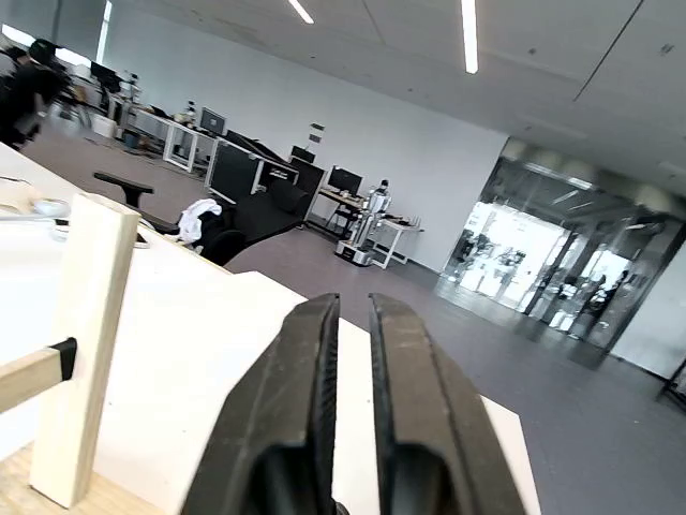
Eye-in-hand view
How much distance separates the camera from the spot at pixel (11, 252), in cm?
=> 47.0
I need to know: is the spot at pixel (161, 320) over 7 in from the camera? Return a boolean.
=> true
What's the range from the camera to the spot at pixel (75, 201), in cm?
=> 15.2
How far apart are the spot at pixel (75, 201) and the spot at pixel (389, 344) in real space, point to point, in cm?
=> 16.9
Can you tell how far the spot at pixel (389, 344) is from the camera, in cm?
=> 6.5
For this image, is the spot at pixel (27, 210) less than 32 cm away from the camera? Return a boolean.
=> false
